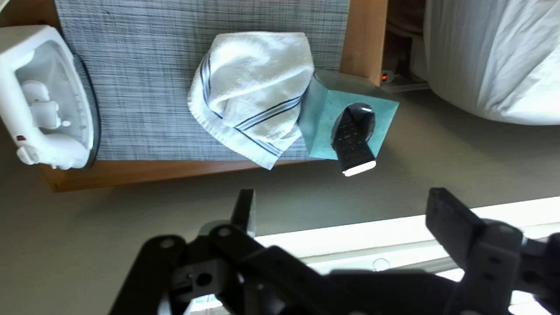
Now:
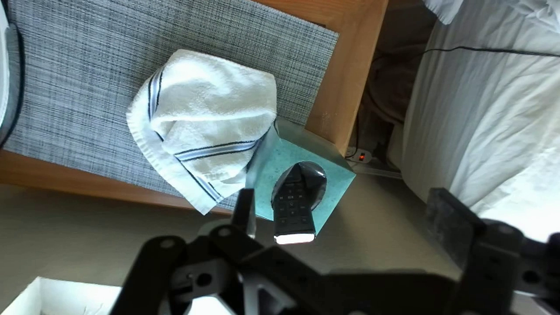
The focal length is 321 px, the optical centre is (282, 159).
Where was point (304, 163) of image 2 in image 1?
[353, 105]
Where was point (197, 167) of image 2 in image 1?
[257, 132]
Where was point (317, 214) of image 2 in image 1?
[372, 144]
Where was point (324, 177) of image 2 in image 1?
[372, 112]
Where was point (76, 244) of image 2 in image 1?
[178, 218]
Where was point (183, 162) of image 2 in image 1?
[243, 131]
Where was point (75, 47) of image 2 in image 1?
[129, 58]
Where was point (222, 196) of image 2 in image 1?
[281, 150]
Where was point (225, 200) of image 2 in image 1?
[284, 153]
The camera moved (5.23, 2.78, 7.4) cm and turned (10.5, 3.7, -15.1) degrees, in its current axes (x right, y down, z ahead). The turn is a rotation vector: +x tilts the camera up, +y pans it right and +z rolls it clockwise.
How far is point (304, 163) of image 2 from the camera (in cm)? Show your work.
Match in image 1: (353, 105)
Lens distortion: small
Without the rotation = (353, 105) rotated by (-10.5, -3.7, 15.1) degrees = (335, 181)
Disparity in x = 335 - 304 = 31 px
Pixels from centre = 335 - 282 = 53 px
Depth = (focal length * move right - pixels from centre * move ahead) / disparity = (321 * 5.23 - 53 * 7.4) / 31 = (1678.83 - 392.2) / 31 = 1286.63 / 31 = 41.5 cm
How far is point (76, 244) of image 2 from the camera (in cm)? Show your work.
Match in image 1: (178, 218)
Lens distortion: small
Without the rotation = (178, 218) rotated by (-10.5, -3.7, 15.1) degrees = (129, 248)
Disparity in x = 129 - 76 = 53 px
Pixels from centre = 129 - 282 = -153 px
Depth = (focal length * move right - pixels from centre * move ahead) / disparity = (321 * 5.23 - (-153) * 7.4) / 53 = (1678.83 - (-1132.2)) / 53 = 2811.03 / 53 = 53.0 cm
